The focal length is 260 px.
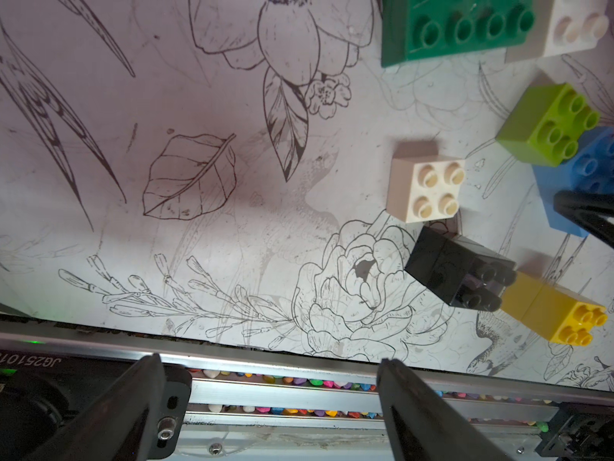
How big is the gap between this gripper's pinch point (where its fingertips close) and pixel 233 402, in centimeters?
12.4

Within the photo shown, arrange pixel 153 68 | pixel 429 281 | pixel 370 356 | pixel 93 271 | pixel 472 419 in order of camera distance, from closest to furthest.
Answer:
pixel 153 68 < pixel 93 271 < pixel 429 281 < pixel 370 356 < pixel 472 419

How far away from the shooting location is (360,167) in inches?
6.11

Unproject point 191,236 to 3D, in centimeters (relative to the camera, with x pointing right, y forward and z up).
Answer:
(-6.5, 13.8, -0.3)

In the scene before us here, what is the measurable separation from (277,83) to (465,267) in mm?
136

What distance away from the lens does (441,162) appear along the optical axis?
0.147m

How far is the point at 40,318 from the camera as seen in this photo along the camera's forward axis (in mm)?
126

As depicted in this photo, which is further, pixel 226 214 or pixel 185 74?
pixel 226 214

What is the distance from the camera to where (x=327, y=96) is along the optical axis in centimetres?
13.5

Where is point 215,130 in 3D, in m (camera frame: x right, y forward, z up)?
(-0.046, 0.124, 0.047)

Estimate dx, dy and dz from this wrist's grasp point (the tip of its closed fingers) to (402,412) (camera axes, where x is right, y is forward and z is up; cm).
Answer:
(4.4, -0.2, -0.9)

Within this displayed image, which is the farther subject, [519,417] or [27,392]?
[519,417]

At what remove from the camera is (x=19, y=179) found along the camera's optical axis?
103mm

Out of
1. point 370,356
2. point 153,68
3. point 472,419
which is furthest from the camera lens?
point 472,419

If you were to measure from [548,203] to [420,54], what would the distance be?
0.152m

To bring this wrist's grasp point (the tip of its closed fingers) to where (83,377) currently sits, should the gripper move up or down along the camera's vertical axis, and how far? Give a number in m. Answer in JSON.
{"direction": "down", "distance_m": 0.031}

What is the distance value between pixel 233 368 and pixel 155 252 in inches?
3.71

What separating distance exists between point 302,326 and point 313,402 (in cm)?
7.4

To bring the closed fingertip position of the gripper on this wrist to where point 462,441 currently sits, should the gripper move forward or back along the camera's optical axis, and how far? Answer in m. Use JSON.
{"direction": "back", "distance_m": 0.025}

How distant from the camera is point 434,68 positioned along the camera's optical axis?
14.8cm

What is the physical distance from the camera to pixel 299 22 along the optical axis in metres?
0.120

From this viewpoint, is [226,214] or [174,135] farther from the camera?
[226,214]

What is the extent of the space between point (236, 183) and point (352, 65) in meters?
0.082

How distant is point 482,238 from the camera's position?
0.205 m

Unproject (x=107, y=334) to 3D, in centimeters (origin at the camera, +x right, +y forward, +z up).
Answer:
(-11.9, 14.1, -5.8)

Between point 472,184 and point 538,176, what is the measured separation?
0.158 feet

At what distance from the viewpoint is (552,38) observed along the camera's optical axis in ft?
0.464
